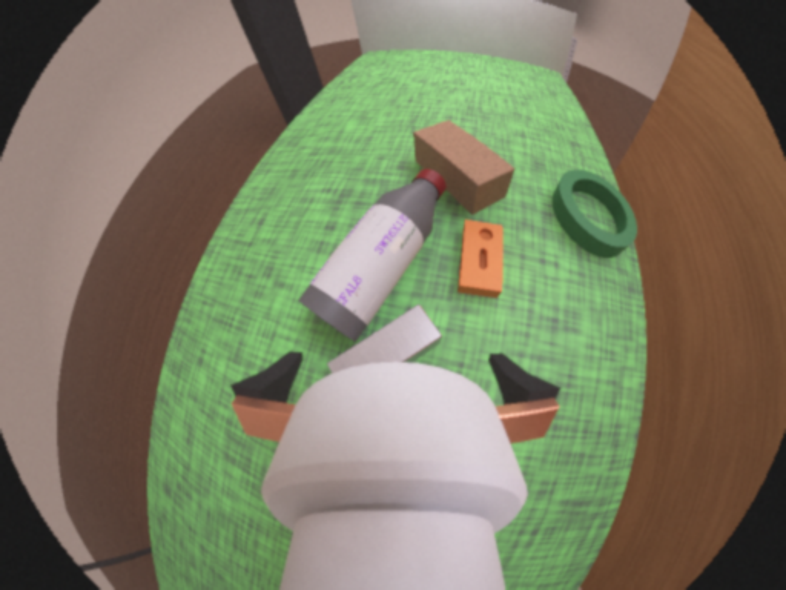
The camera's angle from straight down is 22°.
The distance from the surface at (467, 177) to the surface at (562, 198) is 104 mm.
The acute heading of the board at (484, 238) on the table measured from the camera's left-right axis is 79°.
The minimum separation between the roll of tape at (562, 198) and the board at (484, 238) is 75 mm.
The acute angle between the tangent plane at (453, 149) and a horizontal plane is 1°.
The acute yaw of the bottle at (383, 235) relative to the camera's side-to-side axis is 57°.
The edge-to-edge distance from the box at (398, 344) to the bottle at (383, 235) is 4 mm.
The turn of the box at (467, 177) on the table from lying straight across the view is 59°.
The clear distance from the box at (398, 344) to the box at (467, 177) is 113 mm.
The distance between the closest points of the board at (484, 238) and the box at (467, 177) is 18 mm.
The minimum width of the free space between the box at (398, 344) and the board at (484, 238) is 38 mm.
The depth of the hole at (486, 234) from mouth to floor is 7 mm.
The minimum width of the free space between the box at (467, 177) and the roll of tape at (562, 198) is 55 mm.
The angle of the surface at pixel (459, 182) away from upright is 1°.
